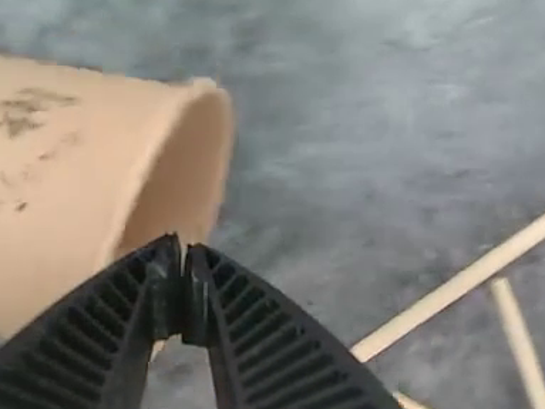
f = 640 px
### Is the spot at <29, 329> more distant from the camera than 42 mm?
Yep.

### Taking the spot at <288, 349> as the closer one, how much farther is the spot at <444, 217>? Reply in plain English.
Measured from the camera, the spot at <444, 217> sits behind the spot at <288, 349> by 106 mm.

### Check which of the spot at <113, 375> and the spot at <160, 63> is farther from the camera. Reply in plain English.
Of the spot at <113, 375> and the spot at <160, 63>, the more distant from the viewpoint is the spot at <160, 63>.

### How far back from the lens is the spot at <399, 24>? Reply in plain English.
The image puts the spot at <399, 24> at a depth of 190 mm.

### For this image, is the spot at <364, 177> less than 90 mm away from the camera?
Nope.

